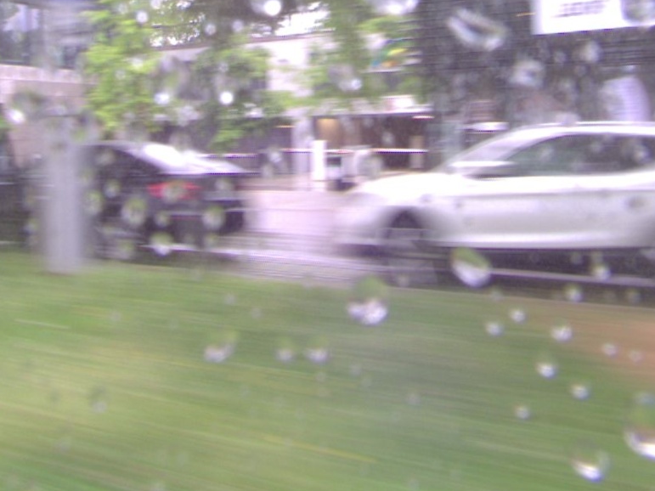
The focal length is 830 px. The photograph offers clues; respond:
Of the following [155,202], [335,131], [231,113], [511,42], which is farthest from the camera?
[335,131]

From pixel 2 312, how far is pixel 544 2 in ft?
46.6

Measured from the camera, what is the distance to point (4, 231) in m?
9.72

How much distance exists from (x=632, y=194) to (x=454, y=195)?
5.30ft

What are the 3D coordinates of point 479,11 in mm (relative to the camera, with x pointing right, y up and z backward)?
(3556, 5260, -19182)

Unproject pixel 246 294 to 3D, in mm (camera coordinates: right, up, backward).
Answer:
(-693, -396, -7175)

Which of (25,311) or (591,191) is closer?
(25,311)

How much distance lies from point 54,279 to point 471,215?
406cm

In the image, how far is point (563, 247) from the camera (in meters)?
7.66

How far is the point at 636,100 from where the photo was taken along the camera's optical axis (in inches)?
684

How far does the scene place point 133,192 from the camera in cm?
1006

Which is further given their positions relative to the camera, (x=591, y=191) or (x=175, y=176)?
(x=175, y=176)

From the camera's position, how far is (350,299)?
23.3 ft

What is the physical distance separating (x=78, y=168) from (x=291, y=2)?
388 centimetres

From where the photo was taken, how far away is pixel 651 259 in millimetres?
7469

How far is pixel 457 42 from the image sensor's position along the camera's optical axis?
19643mm

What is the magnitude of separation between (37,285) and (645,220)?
218 inches

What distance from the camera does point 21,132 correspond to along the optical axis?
3405 cm

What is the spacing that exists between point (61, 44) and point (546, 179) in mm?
5155

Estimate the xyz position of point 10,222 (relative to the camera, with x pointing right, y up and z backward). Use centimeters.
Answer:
(-364, 25, -950)

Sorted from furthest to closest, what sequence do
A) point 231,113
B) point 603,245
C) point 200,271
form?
point 231,113 → point 200,271 → point 603,245

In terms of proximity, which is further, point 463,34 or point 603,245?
point 463,34

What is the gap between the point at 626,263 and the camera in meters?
7.39
